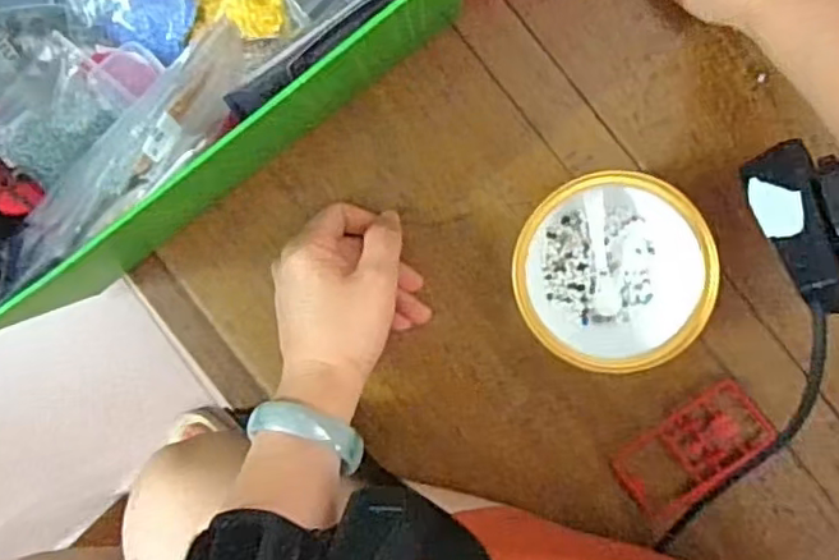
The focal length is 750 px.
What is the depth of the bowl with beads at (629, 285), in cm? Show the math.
Edge pixels: (510, 271), (721, 271)
Physical span ≈ 11.3 cm
Span in pixels = 721 − 510 = 211 px
Distance from the camera = focal length × physical span / span in pixels = 750 × 11.3 / 211 = 40.2 cm
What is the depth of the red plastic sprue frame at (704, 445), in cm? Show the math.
Edge pixels: (628, 498), (753, 400)
Physical span ≈ 9.0 cm
Span in pixels = √((753 − 628)² + (498 − 400)²) = 159 px
Distance from the camera = focal length × physical span / span in pixels = 750 × 9.0 / 159 = 42.5 cm
